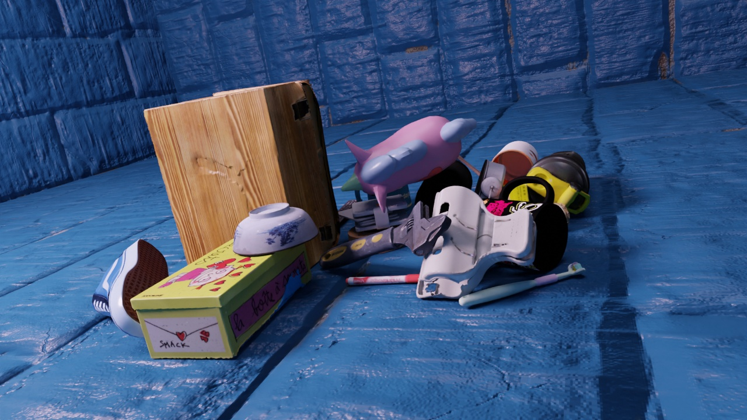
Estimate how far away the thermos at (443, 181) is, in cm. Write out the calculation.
Edges: (415, 203), (467, 168)
Real size across the view: about 10.7 cm
Apparent size = sqrt((467 - 415)^2 + (203 - 168)^2) = 63 px
Focal length: about 540 px
Depth = focal length * real size / apparent size = 540 * 10.7 / 63 = 91.7 cm
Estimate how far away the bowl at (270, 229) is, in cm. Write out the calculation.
Edges: (232, 249), (316, 226)
Real size across the view: about 11.5 cm
Apparent size = sqrt((316 - 232)^2 + (249 - 226)^2) = 87 px
Depth = focal length * real size / apparent size = 540 * 11.5 / 87 = 71.4 cm
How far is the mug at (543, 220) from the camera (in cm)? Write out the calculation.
Edges: (505, 185), (559, 263)
Real size across the view: about 12.1 cm
Apparent size = sqrt((559 - 505)^2 + (263 - 185)^2) = 95 px
Depth = focal length * real size / apparent size = 540 * 12.1 / 95 = 68.8 cm
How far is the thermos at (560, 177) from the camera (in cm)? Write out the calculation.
Edges: (539, 159), (587, 206)
Real size across the view: about 11.1 cm
Apparent size = sqrt((587 - 539)^2 + (206 - 159)^2) = 67 px
Depth = focal length * real size / apparent size = 540 * 11.1 / 67 = 89.5 cm
